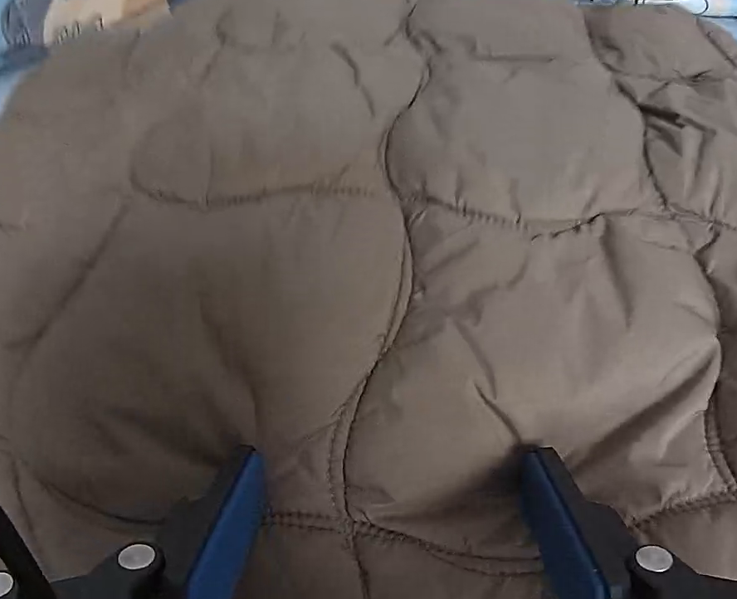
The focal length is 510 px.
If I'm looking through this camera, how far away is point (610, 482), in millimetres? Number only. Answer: 96
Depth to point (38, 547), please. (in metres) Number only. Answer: 0.100
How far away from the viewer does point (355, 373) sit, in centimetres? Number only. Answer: 11.1
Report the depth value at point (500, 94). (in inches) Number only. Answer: 6.3
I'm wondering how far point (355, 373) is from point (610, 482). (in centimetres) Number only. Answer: 6.1
